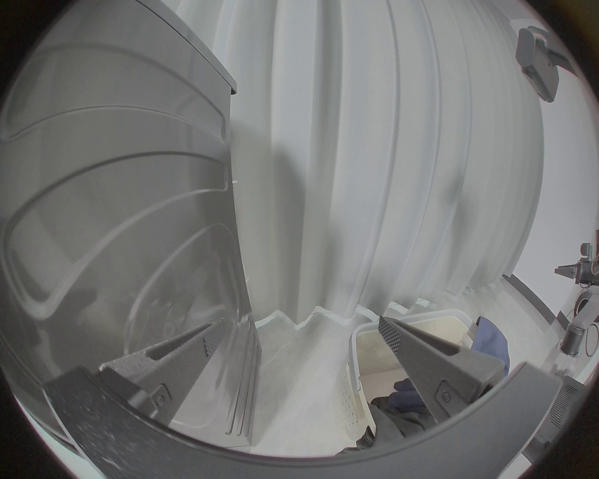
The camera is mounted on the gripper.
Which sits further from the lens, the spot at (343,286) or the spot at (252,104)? spot at (343,286)
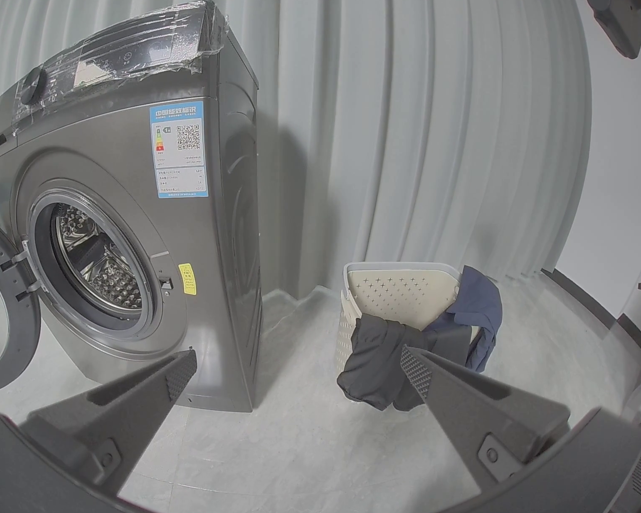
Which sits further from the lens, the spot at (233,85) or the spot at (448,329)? spot at (448,329)
